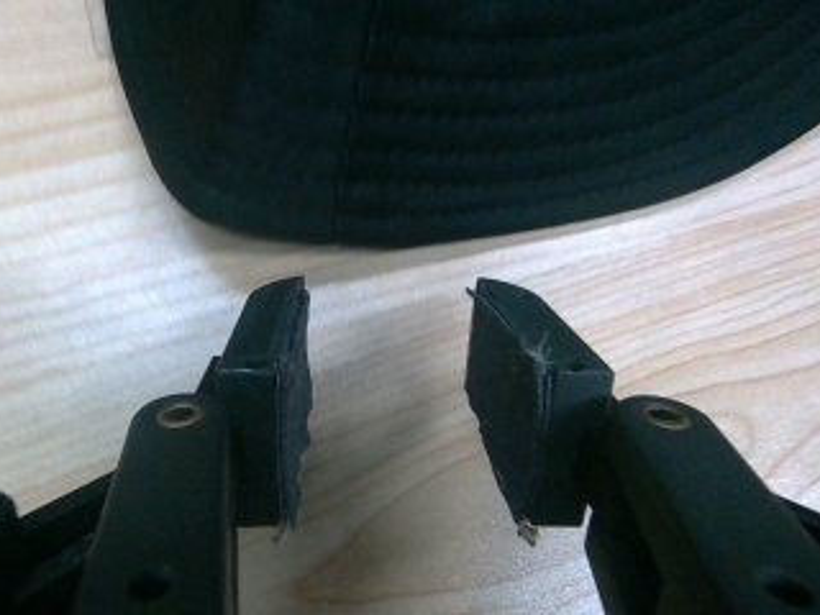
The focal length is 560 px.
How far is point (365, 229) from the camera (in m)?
0.123
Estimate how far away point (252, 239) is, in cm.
13.3
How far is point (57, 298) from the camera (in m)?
0.127
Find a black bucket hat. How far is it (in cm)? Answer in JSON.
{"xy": [385, 121], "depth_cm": 11.5}
